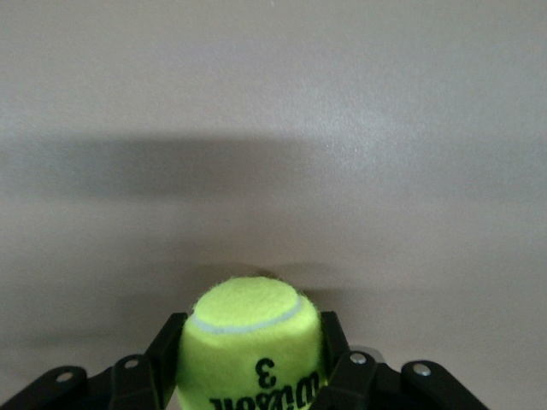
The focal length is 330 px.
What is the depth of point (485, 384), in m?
0.183
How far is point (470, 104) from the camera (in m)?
0.157
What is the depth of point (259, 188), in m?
0.162
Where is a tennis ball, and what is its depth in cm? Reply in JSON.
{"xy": [251, 339], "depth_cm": 12.0}
